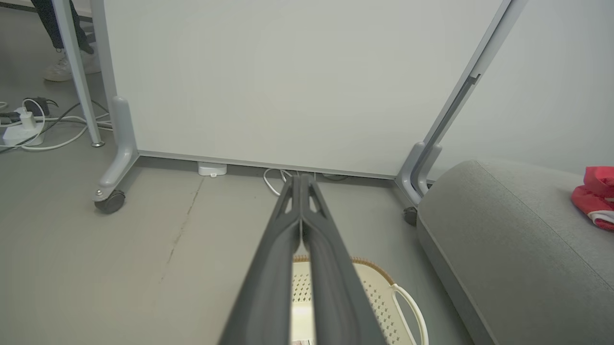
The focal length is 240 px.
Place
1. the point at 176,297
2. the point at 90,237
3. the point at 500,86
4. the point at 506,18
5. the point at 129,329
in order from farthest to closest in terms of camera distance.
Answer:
the point at 500,86 → the point at 506,18 → the point at 90,237 → the point at 176,297 → the point at 129,329

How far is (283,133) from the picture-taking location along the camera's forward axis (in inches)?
29.18

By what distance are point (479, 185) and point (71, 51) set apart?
110.9cm

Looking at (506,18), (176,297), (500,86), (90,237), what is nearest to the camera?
(176,297)

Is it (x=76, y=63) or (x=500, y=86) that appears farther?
(x=500, y=86)

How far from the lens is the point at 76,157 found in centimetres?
72.0

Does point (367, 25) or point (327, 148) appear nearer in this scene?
point (367, 25)

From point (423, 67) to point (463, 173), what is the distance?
32.4cm

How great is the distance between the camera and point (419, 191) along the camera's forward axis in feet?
2.97

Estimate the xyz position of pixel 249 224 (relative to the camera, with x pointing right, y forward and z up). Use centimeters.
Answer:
(-16.6, 67.3, -17.0)

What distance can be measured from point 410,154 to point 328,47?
498 mm

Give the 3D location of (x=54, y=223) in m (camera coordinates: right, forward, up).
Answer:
(-0.615, 0.537, -0.141)

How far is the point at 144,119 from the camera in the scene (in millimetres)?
650

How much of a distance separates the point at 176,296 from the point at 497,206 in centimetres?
69.8

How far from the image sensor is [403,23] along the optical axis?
1.962 feet

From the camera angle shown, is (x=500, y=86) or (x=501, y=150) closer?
(x=500, y=86)

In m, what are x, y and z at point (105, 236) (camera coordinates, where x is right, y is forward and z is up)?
(-0.483, 0.543, -0.172)

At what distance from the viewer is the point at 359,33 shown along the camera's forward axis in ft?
1.97

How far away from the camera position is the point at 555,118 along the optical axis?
0.83m

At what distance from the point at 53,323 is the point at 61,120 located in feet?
2.58

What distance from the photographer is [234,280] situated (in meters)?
0.54

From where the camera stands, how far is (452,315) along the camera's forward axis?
1.917 ft

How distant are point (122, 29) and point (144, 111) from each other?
0.20m
